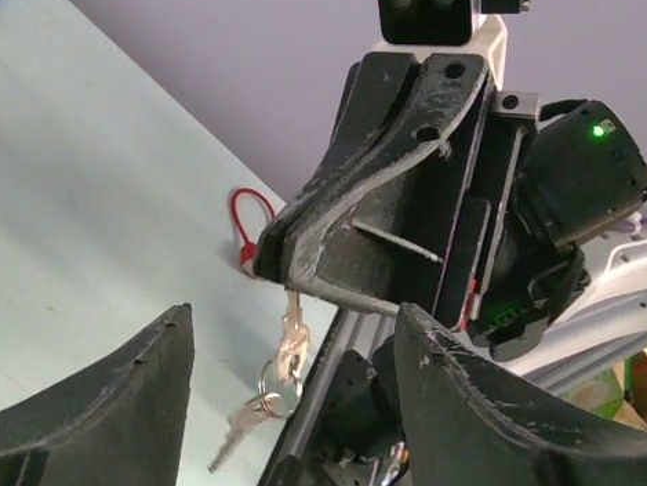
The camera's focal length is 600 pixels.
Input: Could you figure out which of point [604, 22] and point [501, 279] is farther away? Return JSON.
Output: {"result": "point [604, 22]"}
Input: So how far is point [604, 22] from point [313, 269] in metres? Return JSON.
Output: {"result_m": 0.613}
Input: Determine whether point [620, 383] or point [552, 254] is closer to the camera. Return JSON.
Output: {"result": "point [552, 254]"}
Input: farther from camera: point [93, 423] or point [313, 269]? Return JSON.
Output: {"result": "point [313, 269]"}
